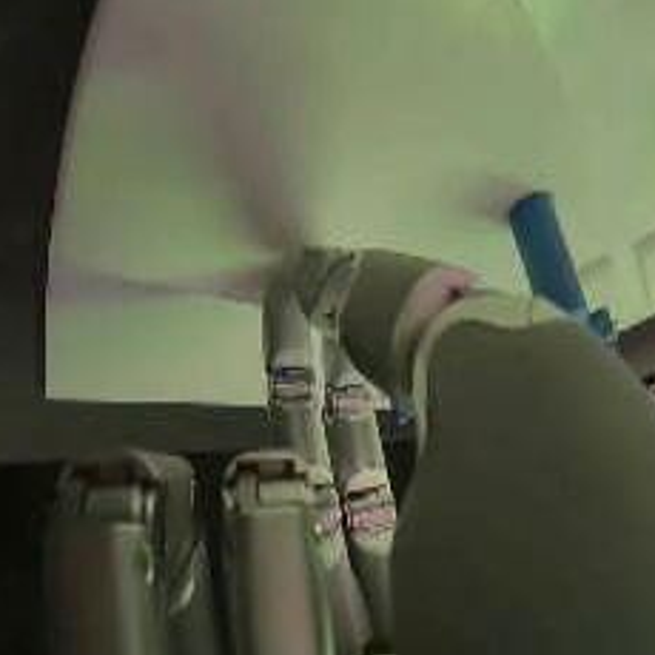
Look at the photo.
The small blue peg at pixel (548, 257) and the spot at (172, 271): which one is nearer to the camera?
small blue peg at pixel (548, 257)

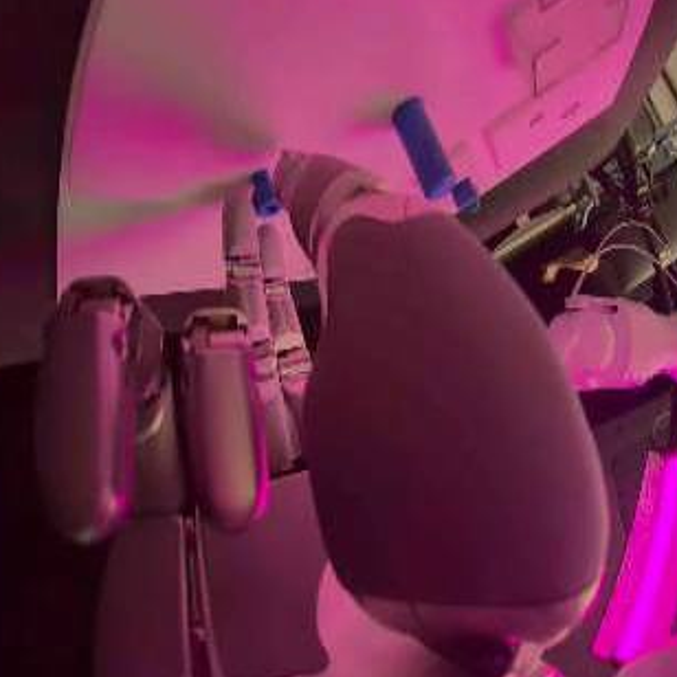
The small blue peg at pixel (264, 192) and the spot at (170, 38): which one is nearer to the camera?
spot at (170, 38)

